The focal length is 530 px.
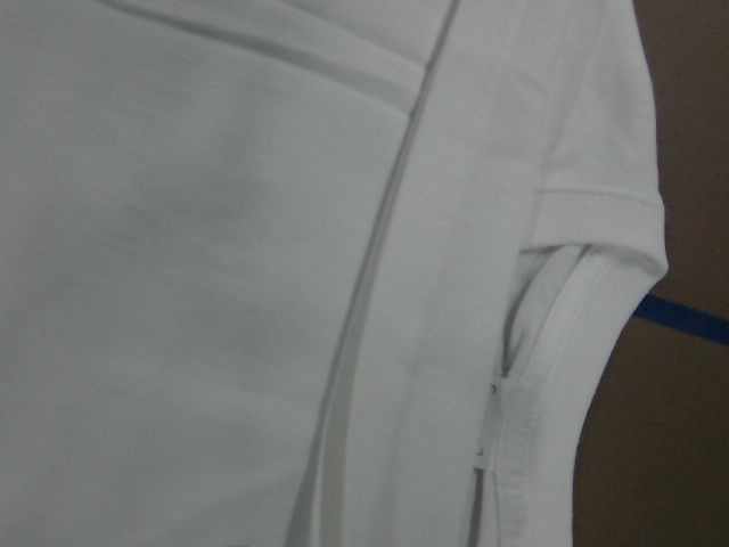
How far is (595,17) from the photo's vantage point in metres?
0.201

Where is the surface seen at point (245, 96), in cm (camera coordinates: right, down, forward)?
(-3.8, -5.5, 16.6)

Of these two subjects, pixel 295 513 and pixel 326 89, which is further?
pixel 326 89

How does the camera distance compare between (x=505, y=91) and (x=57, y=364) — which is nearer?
(x=57, y=364)

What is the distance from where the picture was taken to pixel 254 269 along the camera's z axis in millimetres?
159

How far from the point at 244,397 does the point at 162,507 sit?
1.42 inches

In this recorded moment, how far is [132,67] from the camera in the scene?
0.160 metres

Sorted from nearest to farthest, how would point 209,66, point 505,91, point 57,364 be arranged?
point 57,364, point 209,66, point 505,91

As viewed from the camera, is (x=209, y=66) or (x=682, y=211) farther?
(x=682, y=211)

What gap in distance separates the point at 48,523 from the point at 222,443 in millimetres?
48

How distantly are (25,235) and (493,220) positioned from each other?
0.142m

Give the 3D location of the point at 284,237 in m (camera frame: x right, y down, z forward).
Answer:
(-0.025, -0.011, 0.163)

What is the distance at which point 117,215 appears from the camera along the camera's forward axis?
153 mm

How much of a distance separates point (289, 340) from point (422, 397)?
45 mm

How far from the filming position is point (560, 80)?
7.59 inches

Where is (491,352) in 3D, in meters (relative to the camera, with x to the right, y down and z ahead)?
(0.041, 0.026, 0.171)

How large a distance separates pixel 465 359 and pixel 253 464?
0.235ft

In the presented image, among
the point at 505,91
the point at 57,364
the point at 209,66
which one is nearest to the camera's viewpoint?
the point at 57,364

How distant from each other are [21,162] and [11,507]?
0.094 metres

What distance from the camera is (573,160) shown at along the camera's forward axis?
0.618ft

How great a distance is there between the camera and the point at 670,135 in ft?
0.665

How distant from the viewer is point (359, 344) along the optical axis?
6.39 inches

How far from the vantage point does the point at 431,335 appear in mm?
167
